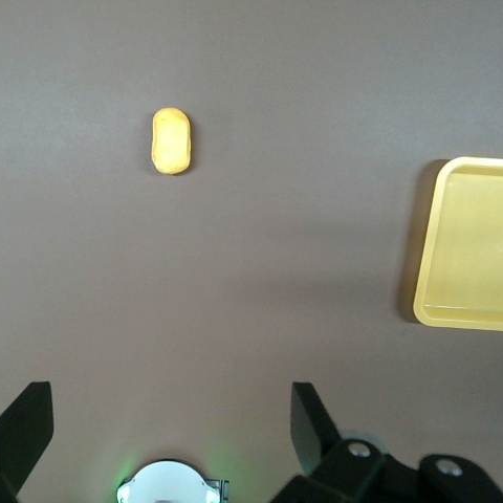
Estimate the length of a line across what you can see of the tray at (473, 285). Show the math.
True span ≈ 26.4 cm
Opposite edges: (471, 328), (481, 159)
Span in the image = √((481 − 471)² + (328 − 159)²) = 169 px
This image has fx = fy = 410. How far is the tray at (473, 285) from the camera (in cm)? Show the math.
Distance = focal length × true span / span in the image = 410 × 26.4 / 169 = 64.0 cm
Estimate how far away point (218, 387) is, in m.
0.69
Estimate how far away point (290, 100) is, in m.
0.60
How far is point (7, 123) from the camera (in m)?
0.62
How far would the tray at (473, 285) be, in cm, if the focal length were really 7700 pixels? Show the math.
Distance = focal length × true span / span in the image = 7700 × 26.4 / 169 = 1202.8 cm
